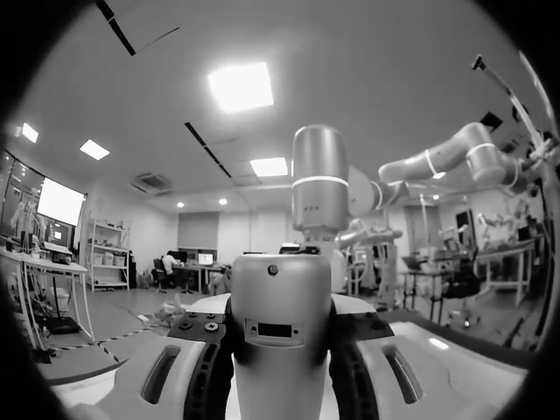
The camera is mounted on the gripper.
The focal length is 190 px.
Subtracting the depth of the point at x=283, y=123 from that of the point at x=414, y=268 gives -434 millimetres.
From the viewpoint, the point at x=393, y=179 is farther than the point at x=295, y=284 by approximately 500 millimetres.
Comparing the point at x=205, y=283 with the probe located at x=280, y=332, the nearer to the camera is the probe located at x=280, y=332.
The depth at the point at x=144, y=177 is 3134 millimetres.
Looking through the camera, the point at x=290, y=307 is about 70 millimetres away.
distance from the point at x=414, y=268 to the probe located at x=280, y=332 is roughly 2399 millimetres
